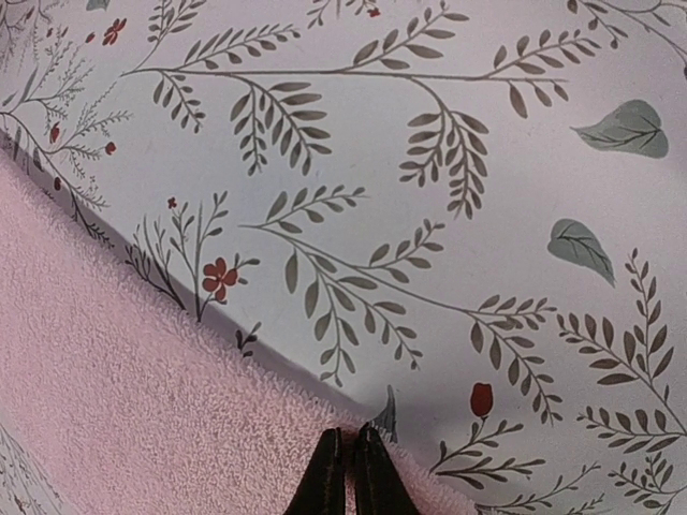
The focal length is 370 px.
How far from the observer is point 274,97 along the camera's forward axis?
0.11 metres

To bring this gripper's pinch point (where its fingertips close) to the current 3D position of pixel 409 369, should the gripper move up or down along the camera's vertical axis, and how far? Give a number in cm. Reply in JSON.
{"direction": "up", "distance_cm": 2.2}

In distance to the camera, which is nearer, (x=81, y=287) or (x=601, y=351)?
(x=601, y=351)

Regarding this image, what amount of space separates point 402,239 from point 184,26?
123 millimetres

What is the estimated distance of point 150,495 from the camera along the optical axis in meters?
0.11

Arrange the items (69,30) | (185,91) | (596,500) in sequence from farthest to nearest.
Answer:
(69,30) → (185,91) → (596,500)

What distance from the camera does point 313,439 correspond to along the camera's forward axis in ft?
0.32

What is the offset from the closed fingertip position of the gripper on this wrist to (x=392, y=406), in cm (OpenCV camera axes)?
(1.2, -1.1, 0.1)

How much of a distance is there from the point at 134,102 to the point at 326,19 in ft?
0.28

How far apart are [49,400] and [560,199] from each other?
22.1cm

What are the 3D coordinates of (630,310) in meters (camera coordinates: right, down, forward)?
(0.078, 0.015, 0.078)

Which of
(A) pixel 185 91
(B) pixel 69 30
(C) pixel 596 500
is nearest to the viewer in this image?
(C) pixel 596 500

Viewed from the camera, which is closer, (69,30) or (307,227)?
(307,227)

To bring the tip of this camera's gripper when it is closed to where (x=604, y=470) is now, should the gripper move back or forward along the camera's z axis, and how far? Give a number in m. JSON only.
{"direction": "back", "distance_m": 0.017}

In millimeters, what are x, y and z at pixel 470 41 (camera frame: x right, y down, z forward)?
(37, -63, 91)

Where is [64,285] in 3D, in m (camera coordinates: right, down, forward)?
(-0.120, 0.013, 0.125)

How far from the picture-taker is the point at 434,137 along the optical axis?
94mm

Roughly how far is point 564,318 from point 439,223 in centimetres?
4.2

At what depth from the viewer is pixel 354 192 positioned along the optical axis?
99mm

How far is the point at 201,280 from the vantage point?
111 millimetres

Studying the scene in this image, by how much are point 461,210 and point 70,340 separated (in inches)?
6.19

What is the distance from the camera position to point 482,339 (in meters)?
0.09

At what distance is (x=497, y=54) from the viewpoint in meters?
0.09

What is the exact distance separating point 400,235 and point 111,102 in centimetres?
13.7

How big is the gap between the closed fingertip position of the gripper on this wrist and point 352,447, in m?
0.003

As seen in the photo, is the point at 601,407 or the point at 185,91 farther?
the point at 185,91

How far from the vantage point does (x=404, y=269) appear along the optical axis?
0.311 feet
